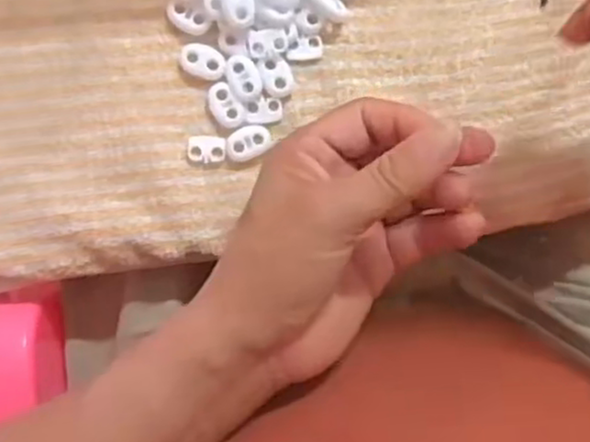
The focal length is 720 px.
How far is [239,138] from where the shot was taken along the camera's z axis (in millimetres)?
350

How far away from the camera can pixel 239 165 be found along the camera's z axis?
352 millimetres

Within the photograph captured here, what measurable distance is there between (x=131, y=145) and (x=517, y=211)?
196mm

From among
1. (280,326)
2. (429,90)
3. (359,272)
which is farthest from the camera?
(429,90)

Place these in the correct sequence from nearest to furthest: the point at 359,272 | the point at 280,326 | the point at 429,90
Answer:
the point at 280,326, the point at 359,272, the point at 429,90

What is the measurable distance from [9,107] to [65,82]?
2.9 centimetres

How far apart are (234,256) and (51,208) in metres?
0.104

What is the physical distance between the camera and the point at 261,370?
300 millimetres

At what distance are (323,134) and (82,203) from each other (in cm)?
12.1

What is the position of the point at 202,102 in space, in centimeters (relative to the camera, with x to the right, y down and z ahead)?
(-4.5, -5.8, 35.4)

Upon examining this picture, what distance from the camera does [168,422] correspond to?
0.296 m

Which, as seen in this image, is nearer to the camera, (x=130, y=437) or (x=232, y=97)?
(x=130, y=437)

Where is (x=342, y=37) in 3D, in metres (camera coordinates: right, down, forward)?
(0.024, -0.092, 0.361)

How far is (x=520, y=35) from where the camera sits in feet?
1.211

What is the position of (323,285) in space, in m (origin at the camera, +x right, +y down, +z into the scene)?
(0.011, 0.025, 0.283)

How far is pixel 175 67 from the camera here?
1.151 feet

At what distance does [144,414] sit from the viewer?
0.296 meters

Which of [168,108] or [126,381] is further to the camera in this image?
[168,108]

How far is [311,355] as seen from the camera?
313 mm

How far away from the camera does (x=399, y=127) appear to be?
0.302 meters

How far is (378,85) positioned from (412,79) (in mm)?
18

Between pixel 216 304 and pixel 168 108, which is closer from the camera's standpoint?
pixel 216 304
